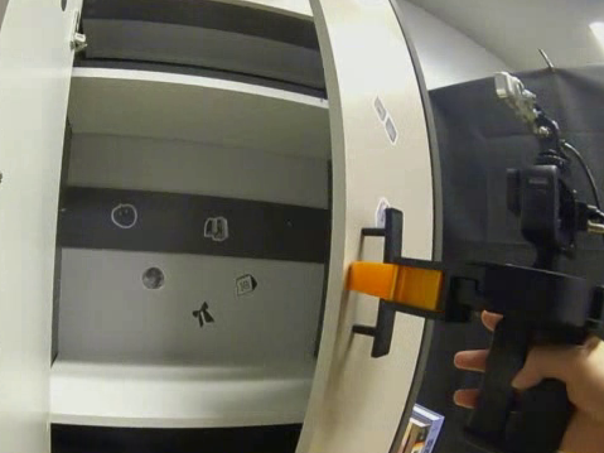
Does the point at (251, 323) appear deeper in the image than the point at (433, 422)? Yes or no? Yes.
What distance separates the point at (241, 144) from the camera (millimeters)? Reply in plain English. The camera sees the point at (241, 144) at a depth of 746 mm.
What depth does the camera see the point at (249, 59) at (millimeters)? Reply in plain English. The picture puts the point at (249, 59) at a depth of 709 mm.
